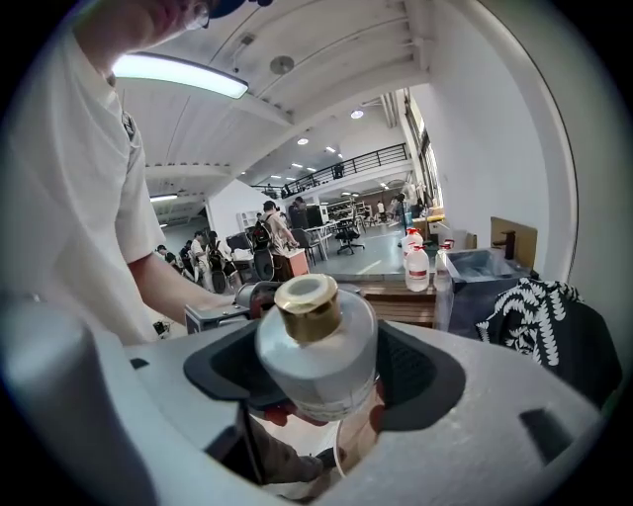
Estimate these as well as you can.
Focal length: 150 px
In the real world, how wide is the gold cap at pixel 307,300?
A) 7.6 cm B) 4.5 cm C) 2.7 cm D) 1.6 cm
C

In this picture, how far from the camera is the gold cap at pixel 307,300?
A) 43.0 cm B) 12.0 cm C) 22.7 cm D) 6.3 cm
D

